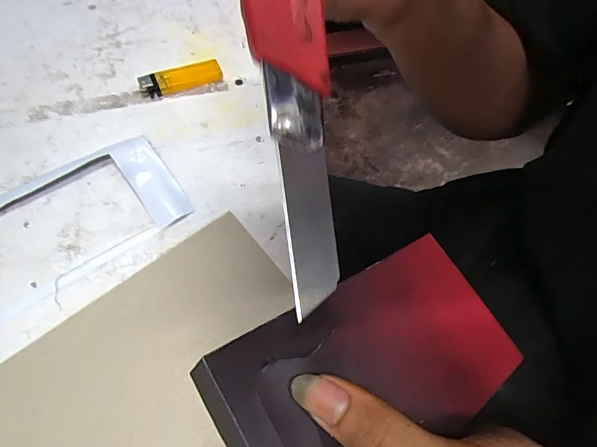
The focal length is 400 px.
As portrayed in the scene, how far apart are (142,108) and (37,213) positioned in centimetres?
13.8

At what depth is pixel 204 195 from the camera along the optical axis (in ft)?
1.143

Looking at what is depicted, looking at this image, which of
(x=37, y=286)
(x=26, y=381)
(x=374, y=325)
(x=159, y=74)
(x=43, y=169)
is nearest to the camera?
(x=374, y=325)

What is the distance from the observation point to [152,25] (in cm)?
45.8

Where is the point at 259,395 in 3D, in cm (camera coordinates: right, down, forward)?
(-1.4, 6.1, 14.0)

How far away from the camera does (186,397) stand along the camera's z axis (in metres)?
0.271

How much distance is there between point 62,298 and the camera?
0.993 feet

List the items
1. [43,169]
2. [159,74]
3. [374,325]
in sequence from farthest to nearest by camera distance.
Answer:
[159,74], [43,169], [374,325]

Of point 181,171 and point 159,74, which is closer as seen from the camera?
point 181,171

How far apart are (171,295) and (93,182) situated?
5.25 inches

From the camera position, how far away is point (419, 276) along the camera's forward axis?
203 mm

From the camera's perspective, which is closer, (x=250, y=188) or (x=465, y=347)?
(x=465, y=347)

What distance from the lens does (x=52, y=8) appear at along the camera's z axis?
1.528ft

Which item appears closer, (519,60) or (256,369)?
(256,369)

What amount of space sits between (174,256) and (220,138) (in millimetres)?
125

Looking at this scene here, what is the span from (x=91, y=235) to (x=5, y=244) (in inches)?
2.63

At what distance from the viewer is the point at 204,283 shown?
31.1 cm

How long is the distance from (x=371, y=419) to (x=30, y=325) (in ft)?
0.896

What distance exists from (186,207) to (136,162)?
0.063 metres

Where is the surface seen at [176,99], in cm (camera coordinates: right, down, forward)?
(-12.4, -12.5, 40.1)

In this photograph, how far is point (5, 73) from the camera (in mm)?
413

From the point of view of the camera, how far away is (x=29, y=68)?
0.421 metres

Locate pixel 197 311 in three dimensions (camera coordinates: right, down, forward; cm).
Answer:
(-7.6, 6.6, 29.9)
